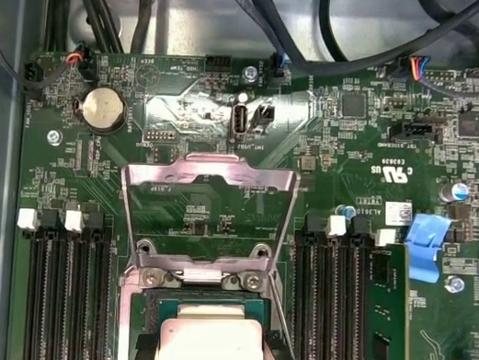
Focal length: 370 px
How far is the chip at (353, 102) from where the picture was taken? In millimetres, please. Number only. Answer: 179
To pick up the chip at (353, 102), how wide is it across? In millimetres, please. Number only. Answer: 11
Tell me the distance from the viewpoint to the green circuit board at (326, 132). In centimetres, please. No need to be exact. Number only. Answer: 18
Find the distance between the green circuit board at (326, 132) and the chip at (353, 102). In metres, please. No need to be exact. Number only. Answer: 0.02
